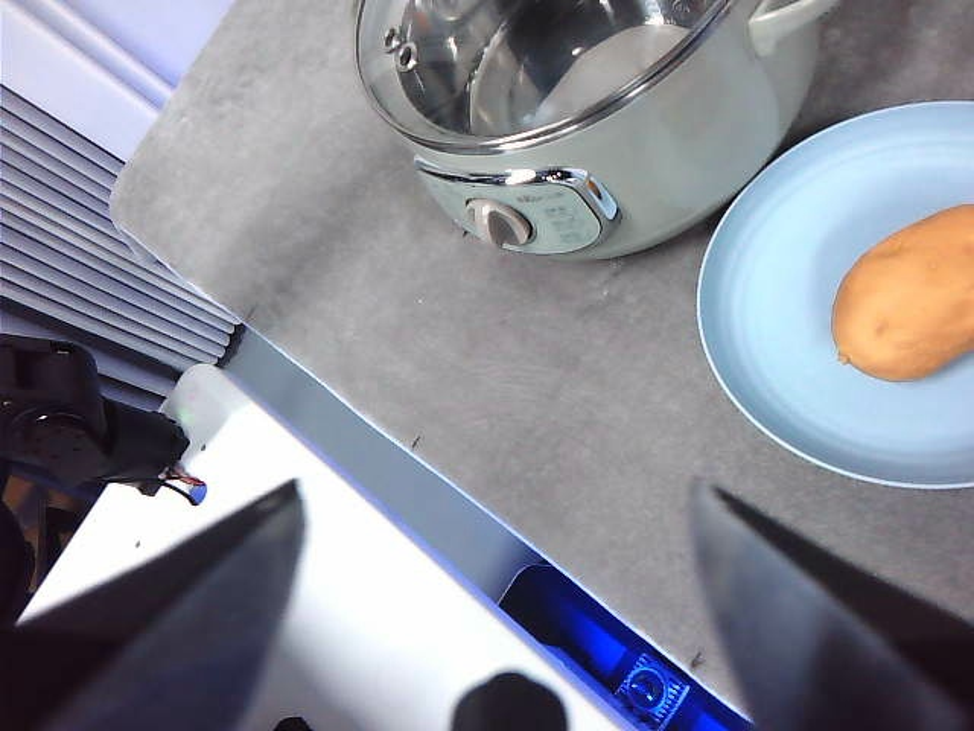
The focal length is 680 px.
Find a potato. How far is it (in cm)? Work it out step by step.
Pixel: (909, 297)
Endpoints: (903, 229), (903, 379)
Span in pixels = 379 − 229 = 150 px
Real span ≈ 6.8 cm
Depth = focal length × real span / span in pixels = 680 × 6.8 / 150 = 30.8 cm
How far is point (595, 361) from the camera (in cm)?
42.2
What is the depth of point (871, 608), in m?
0.09
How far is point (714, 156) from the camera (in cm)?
35.5
